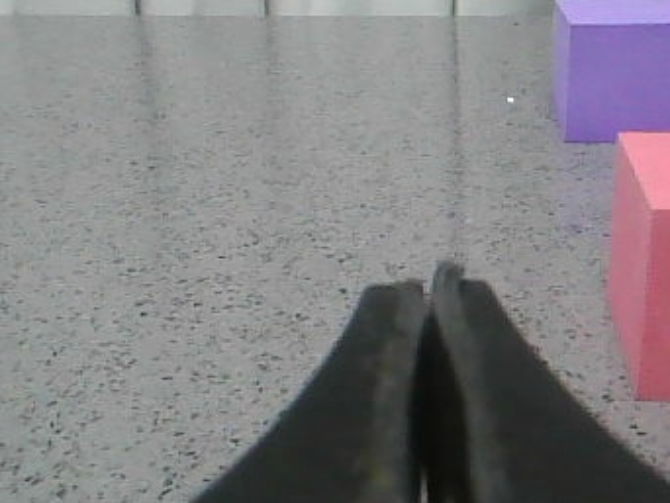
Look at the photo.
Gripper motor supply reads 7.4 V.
- From where the camera sits, does the purple cube near (623, 67) lie nearer than point (98, 36)? Reply YES or NO.
- YES.
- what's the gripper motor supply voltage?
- 7.4 V
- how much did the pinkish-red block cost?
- Can't tell its price from a photo.
- Now determine: point (189, 269) or point (104, 130), which is farther from the camera?
- Point (104, 130).
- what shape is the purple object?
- It's a box-like block with flat faces and straight edges.
- What depth would a depth sensor at the camera report for point (659, 274)?
- ~10.2 inches.
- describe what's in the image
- A dark gripper points out over a speckled grey surface, with a purple block and a pinkish-red block partly in view on the right and a pale strip with dark vertical lines along the top.
- how much deeper in the frame is point (361, 34) than point (653, 6)
- ~8.5 inches.
